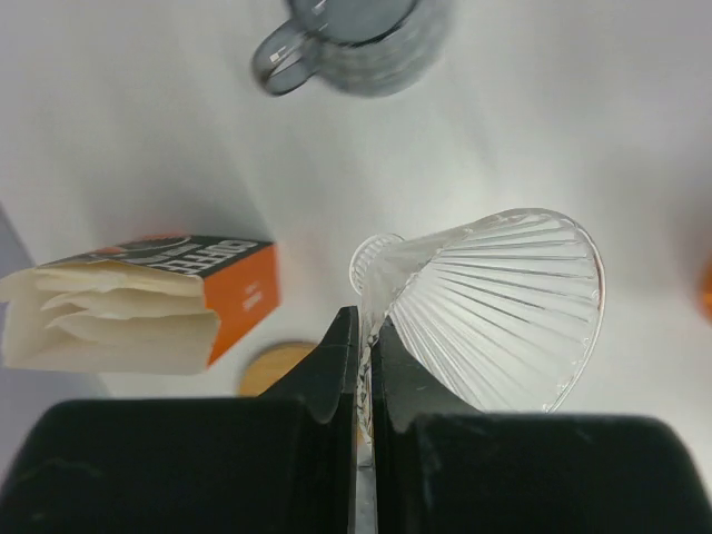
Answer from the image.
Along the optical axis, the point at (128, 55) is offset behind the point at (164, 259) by 6 cm.
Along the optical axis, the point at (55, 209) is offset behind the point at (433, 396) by 30 cm.
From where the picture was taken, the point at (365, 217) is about 34 cm away.
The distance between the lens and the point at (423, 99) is 31 cm.
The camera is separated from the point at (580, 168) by 31 cm.
